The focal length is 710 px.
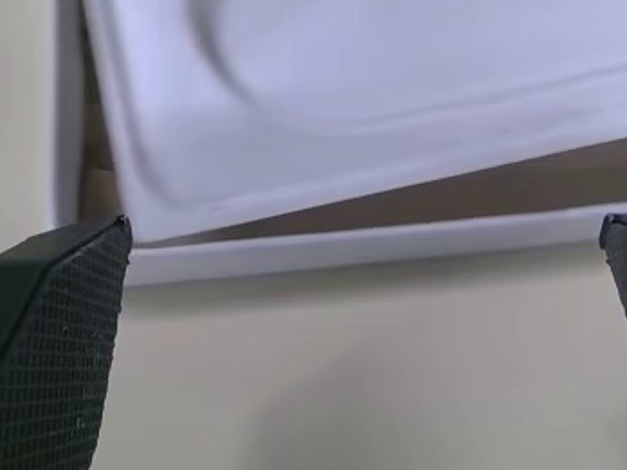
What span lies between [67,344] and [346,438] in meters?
0.09

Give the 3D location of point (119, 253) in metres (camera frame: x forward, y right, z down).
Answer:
(0.096, -0.026, 0.002)

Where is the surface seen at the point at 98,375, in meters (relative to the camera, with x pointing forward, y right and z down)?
(0.087, -0.026, 0.017)

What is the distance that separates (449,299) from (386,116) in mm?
49

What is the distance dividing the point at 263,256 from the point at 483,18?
7.0 centimetres

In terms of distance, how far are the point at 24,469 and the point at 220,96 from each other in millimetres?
92

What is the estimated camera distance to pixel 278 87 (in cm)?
14.4

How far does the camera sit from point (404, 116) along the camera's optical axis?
0.473 feet

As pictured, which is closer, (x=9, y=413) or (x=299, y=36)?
(x=9, y=413)

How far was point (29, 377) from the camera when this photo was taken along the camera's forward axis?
67mm

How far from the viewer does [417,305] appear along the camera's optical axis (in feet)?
0.55

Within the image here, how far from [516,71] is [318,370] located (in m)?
0.08

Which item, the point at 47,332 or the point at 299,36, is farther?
the point at 299,36

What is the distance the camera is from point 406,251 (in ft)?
0.55

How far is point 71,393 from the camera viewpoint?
0.253 ft

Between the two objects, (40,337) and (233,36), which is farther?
(233,36)

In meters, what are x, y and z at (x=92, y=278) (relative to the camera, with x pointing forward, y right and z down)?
(0.085, -0.026, 0.005)

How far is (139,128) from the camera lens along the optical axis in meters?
0.14

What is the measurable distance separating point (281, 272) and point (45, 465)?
0.10 meters

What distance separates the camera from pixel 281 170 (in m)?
0.14

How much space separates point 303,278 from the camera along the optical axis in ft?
0.55
